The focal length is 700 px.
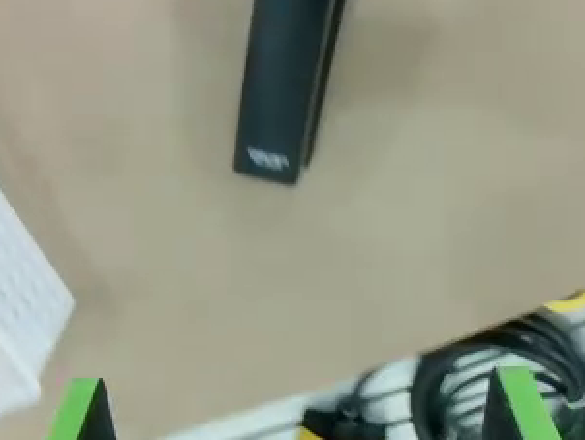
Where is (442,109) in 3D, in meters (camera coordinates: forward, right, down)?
(0.303, 0.066, -0.048)

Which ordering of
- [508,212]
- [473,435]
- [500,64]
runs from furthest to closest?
1. [473,435]
2. [508,212]
3. [500,64]

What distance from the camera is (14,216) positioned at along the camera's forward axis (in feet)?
1.170

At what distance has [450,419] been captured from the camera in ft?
1.727

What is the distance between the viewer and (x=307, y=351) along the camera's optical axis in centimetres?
37.2

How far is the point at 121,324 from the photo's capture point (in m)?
0.381

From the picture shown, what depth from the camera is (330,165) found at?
0.322 m

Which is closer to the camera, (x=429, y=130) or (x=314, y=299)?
(x=429, y=130)

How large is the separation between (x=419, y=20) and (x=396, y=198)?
84mm

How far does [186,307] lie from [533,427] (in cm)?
27.0

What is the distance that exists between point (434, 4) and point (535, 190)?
9.8cm

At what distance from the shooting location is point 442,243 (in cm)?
33.2

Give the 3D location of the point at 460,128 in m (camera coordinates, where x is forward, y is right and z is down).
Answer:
(0.306, 0.074, -0.040)

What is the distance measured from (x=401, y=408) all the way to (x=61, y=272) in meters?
0.307

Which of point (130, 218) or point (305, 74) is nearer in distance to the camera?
point (305, 74)

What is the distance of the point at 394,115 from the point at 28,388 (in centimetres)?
21.2

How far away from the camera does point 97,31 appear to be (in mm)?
309

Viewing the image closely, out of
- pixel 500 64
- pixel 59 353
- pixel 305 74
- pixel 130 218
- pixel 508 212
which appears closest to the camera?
pixel 305 74

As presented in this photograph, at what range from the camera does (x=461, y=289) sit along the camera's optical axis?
1.123 feet

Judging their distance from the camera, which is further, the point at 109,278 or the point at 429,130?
the point at 109,278

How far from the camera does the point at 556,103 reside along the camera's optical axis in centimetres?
29.4

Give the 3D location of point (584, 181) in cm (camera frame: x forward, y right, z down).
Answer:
(30.8, 13.5, -1.7)

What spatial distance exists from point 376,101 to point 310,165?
0.142 ft
